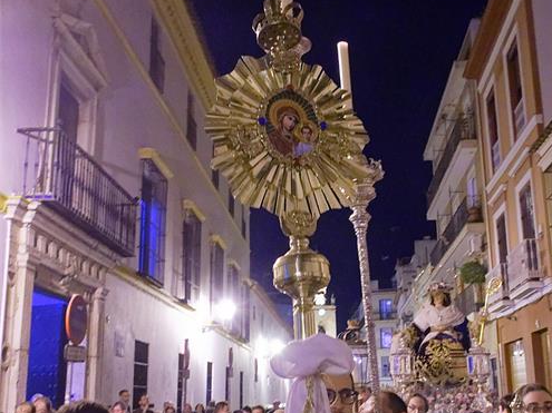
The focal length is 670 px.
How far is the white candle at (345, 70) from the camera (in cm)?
254.6
